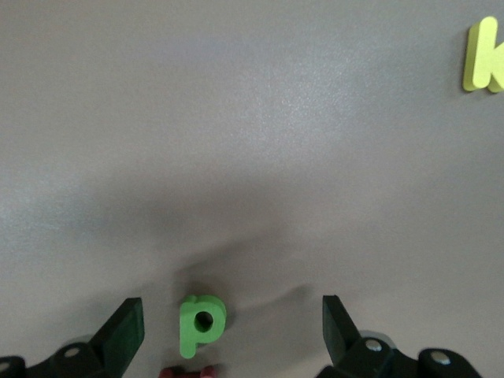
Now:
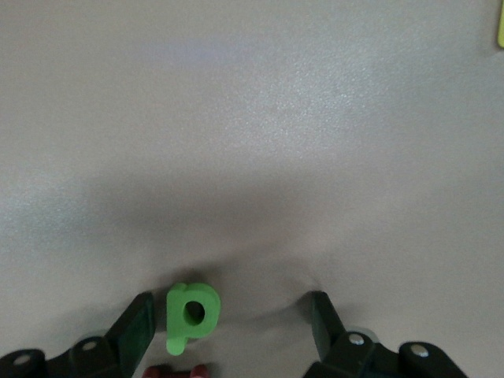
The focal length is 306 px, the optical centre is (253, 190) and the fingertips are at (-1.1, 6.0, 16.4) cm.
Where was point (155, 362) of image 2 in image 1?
[169, 364]
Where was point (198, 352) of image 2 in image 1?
[207, 354]
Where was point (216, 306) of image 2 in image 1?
[223, 315]
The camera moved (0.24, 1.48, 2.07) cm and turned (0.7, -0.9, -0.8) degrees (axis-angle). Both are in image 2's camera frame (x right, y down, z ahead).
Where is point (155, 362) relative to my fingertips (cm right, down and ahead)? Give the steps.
Same point in image 1: (169, 364)
Lens distortion: small
Corrected for the turn = (169, 364) rotated by (-0.7, 0.9, 0.8) degrees = (171, 367)
Disparity in x = 171 - 155 = 16 px
Pixels from centre = 171 - 253 = -82 px
Depth = (focal length · move right - pixels from centre · move ahead) / disparity = (306 · 0.24 - (-82) · 2.07) / 16 = (73.44 - (-169.74)) / 16 = 243.18 / 16 = 15.2 cm
Right of the camera ≈ -4.9 cm
Down from the camera ≈ 8.7 cm
Offset = (right, down, depth) - fingertips = (-4.9, 8.7, 15.2) - (-1.1, 6.0, 16.4) = (-3.8, 2.7, -1.2) cm
Is that point where the fingertips would close? no
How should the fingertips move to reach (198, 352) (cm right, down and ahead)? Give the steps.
Same point in image 1: (207, 354)
Lens distortion: small
Corrected for the turn = (207, 354) rotated by (-0.7, 0.9, 0.8) degrees = (209, 358)
Disparity in x = 209 - 198 = 11 px
Pixels from centre = 209 - 253 = -44 px
Depth = (focal length · move right - pixels from centre · move ahead) / disparity = (306 · 0.24 - (-44) · 2.07) / 11 = (73.44 - (-91.08)) / 11 = 164.52 / 11 = 15.0 cm
Right of the camera = (x - centre x) · depth / focal length = (198 - 253) · 15.0 / 306 = -2.7 cm
Down from the camera = (y - centre y) · depth / focal length = (352 - 190) · 15.0 / 306 = 7.9 cm
Offset = (right, down, depth) - fingertips = (-2.7, 7.9, 15.0) - (-1.1, 6.0, 16.4) = (-1.6, 1.9, -1.4) cm
Is that point where the fingertips would close? no
